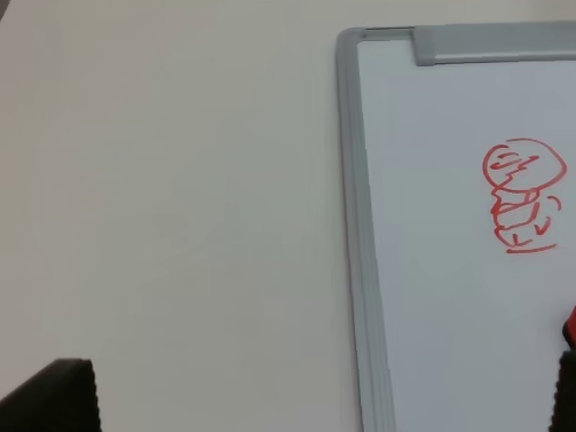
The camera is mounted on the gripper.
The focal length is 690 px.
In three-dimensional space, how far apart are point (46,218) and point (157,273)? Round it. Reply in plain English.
Roughly 9 cm.

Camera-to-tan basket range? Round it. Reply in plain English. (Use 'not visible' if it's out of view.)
not visible

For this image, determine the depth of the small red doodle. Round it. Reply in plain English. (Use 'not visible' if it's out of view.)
Depth: 47 cm.

